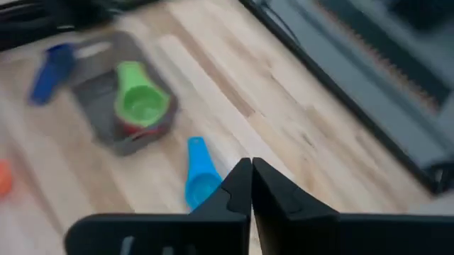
Say whether the arm needs to shift left or right to align with the light blue cup at (203, 180). left
What advance is still needed to bring the fingertips level with the light blue cup at (203, 180), in centimetres? roughly 22.2 centimeters
Per the end effector's camera, does it need to go up or down to point at the light blue cup at (203, 180)? down
